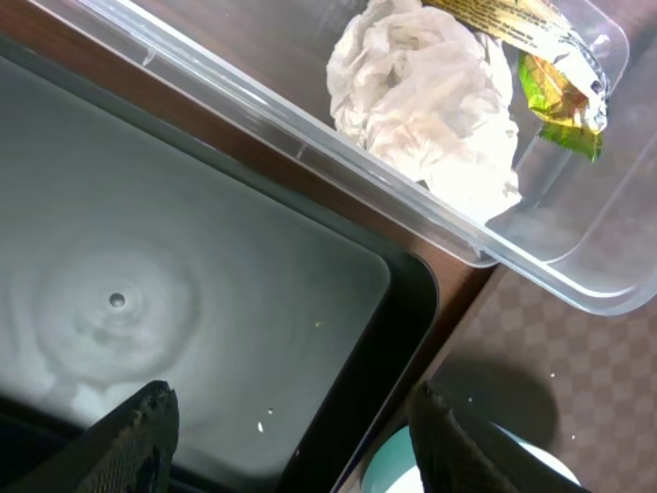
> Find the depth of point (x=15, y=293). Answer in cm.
21.1 cm
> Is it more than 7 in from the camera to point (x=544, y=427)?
yes
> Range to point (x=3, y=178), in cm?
20.1 cm
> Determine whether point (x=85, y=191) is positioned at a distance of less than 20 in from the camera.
yes
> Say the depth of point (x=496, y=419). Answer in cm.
26.9 cm
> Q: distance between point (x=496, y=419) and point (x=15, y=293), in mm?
274 mm
